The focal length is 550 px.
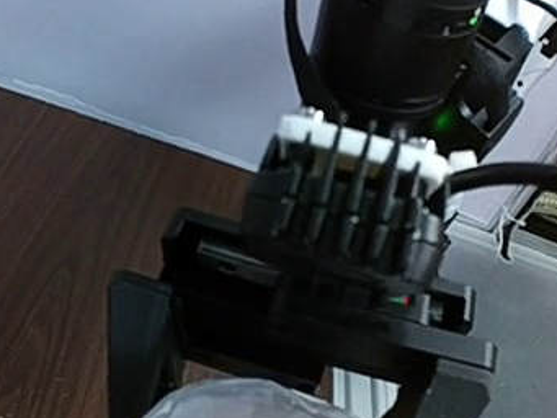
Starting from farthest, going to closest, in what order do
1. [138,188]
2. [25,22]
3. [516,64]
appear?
[25,22] → [138,188] → [516,64]

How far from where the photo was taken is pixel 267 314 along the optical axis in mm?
168

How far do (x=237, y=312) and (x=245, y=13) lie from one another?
55.2 centimetres

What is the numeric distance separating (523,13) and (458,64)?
144 mm

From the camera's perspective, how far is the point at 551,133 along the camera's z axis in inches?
28.34

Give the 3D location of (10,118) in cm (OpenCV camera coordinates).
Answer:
(-33.7, -11.3, 62.9)

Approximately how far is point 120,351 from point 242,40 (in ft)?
1.907

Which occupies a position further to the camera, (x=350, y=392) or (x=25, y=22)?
(x=25, y=22)

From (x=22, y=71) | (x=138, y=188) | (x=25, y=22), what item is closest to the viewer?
(x=138, y=188)

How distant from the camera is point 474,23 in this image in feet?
0.537

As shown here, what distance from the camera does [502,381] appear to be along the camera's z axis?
0.599 meters

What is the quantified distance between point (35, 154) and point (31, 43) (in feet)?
0.636

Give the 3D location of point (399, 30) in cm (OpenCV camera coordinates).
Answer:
(3.7, -5.4, 16.0)

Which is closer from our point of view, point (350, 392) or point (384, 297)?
point (384, 297)

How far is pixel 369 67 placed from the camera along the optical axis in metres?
0.173

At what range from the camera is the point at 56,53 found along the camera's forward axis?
2.270 ft

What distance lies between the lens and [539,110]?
0.702 metres

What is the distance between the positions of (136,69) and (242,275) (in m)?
0.598

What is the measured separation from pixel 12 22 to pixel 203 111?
300mm

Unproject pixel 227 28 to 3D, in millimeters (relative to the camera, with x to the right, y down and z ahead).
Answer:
(-62, -226, 663)

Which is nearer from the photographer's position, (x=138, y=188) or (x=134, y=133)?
(x=138, y=188)

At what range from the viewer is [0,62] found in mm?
703

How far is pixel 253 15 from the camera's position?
652 mm
